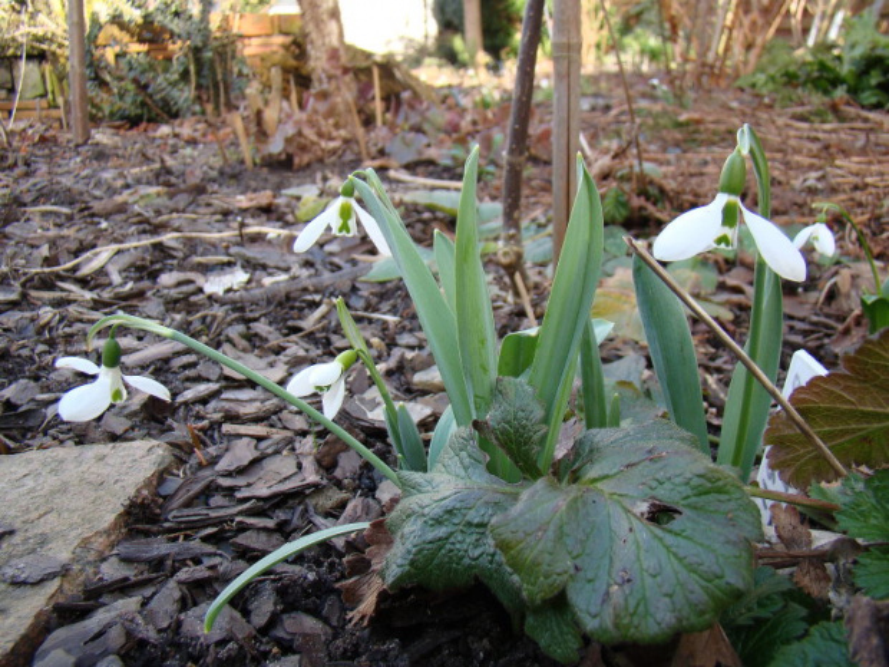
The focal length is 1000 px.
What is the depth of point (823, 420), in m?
0.277
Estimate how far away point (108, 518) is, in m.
0.338
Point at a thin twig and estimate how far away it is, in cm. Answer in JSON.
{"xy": [157, 241], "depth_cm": 62.8}
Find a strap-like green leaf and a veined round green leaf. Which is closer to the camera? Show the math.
Strap-like green leaf: pixel (569, 309), depth ≈ 28.5 cm
Veined round green leaf: pixel (634, 535), depth ≈ 23.7 cm
Comparison: 23.7 < 28.5
Closer: veined round green leaf
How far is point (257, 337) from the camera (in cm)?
50.8
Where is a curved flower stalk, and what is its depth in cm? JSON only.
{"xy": [247, 375], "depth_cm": 29.2}
